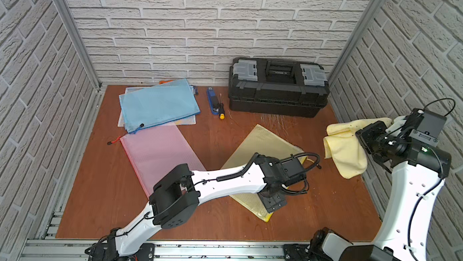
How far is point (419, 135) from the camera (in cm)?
50.8
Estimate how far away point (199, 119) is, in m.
1.099
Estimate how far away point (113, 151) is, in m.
0.994
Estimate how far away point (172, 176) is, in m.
0.525
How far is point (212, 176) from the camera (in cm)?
53.4
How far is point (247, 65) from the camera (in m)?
1.061
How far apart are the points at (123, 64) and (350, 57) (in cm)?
105.7
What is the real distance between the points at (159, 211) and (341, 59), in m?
1.043
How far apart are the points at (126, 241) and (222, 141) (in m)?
0.541
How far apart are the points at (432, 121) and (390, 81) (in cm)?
42.0
